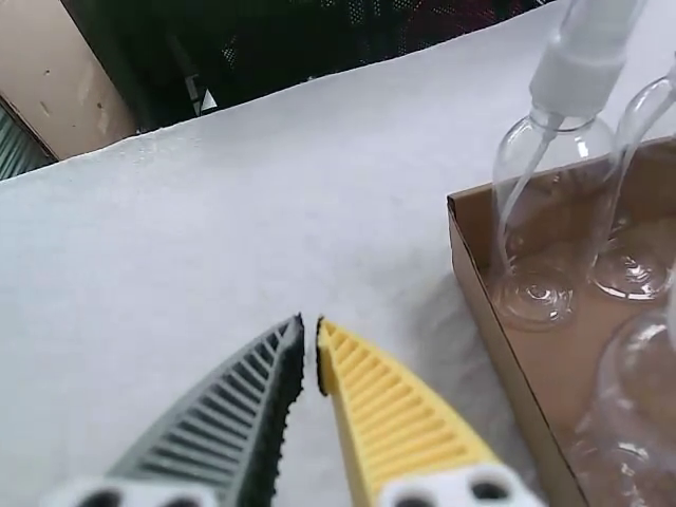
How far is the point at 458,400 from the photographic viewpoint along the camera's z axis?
20.4cm

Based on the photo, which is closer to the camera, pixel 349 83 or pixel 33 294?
pixel 33 294

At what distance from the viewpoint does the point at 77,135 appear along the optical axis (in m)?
0.90

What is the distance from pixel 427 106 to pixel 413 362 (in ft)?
0.75

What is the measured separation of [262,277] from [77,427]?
0.390ft

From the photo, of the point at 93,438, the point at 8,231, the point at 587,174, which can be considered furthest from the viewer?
the point at 8,231

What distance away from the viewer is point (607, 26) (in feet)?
0.42

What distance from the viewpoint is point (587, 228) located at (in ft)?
0.64

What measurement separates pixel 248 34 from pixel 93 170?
0.20m

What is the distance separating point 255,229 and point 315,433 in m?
0.15

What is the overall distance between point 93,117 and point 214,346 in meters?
0.88

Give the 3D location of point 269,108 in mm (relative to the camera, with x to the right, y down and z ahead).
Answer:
(-62, -128, 424)

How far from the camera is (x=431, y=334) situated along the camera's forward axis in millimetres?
230

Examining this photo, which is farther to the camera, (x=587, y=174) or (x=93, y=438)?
(x=93, y=438)

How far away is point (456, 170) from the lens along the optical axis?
313mm

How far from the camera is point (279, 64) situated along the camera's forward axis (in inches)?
20.22

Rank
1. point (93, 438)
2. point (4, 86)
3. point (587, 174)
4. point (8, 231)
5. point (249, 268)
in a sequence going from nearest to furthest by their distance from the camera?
point (587, 174) < point (93, 438) < point (249, 268) < point (8, 231) < point (4, 86)

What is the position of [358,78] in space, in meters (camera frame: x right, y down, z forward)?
(0.017, -0.154, 0.425)

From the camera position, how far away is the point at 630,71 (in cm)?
34.8

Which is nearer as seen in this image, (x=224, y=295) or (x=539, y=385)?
(x=539, y=385)

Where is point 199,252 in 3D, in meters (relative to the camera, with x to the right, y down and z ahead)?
(-0.091, 0.001, 0.310)

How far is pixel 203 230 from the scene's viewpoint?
0.33m

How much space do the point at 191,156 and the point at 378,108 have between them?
159mm
